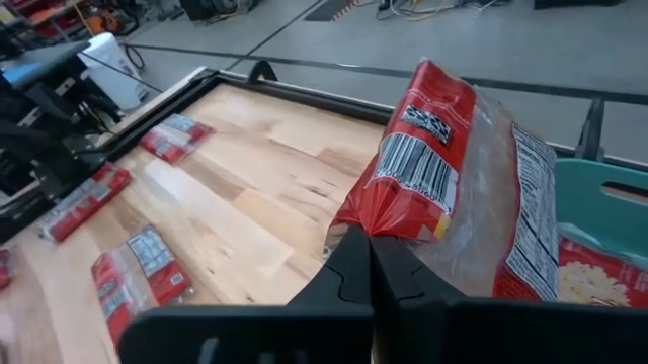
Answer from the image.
<question>How much farther than the spot at pixel (547, 211) is the spot at pixel (388, 15) from the camera? Round it.</question>
<answer>2.77 metres</answer>
<question>The spot at pixel (33, 257) and the spot at pixel (606, 238): which of them is farther from the lens?</question>
<answer>The spot at pixel (33, 257)</answer>
<question>What's the depth of the spot at pixel (211, 35) in this frame? Round it.</question>
<answer>4.01 metres</answer>
<question>please estimate depth for the spot at pixel (190, 150)
Round it.</question>
<answer>0.62 metres</answer>
<question>Camera distance of the spot at pixel (293, 118)? Round it.</question>
<answer>0.59 metres</answer>
<question>Let me check the distance from the spot at pixel (190, 150) to the spot at pixel (33, 257). Round it.</question>
<answer>0.31 metres</answer>
<question>Determine the distance from the spot at pixel (388, 15) to the spot at pixel (293, 118). Round it.</question>
<answer>2.78 metres</answer>
<question>I'm wondering how far the spot at pixel (606, 238) is from the spot at pixel (547, 211). Round it.</question>
<answer>0.18 metres</answer>
